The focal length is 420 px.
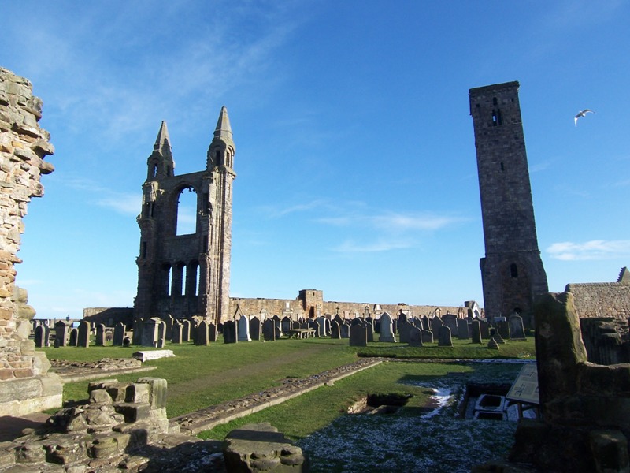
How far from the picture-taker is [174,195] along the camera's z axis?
110ft

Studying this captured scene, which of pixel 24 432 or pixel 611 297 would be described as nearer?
pixel 24 432

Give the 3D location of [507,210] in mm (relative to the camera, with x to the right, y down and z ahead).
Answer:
(12692, -1687, 27562)

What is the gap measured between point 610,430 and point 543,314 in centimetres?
97

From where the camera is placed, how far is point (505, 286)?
27.1 metres

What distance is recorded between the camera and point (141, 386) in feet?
15.5

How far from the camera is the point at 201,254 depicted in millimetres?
29531

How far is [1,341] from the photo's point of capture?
6258 mm

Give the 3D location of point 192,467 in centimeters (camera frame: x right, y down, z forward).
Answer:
(-109, 205, 372)

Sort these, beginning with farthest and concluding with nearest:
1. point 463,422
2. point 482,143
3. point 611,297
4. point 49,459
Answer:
point 482,143 > point 611,297 > point 463,422 > point 49,459

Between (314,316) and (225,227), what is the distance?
451 inches

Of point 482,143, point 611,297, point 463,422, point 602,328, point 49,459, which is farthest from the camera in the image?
point 482,143

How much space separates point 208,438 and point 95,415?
1.26 meters

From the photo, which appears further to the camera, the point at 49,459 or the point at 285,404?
the point at 285,404

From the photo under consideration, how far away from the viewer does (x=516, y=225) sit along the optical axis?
27156 millimetres

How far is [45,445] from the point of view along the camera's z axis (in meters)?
3.76

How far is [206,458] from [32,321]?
84.1 feet

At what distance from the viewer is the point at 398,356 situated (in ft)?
46.2

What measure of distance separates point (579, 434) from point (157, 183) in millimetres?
34098

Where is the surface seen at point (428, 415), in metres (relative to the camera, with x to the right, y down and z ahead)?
(1.65, 2.61, 6.10)

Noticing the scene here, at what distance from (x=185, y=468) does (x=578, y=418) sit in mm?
3303

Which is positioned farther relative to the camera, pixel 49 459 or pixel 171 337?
pixel 171 337

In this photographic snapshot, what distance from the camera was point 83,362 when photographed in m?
11.1
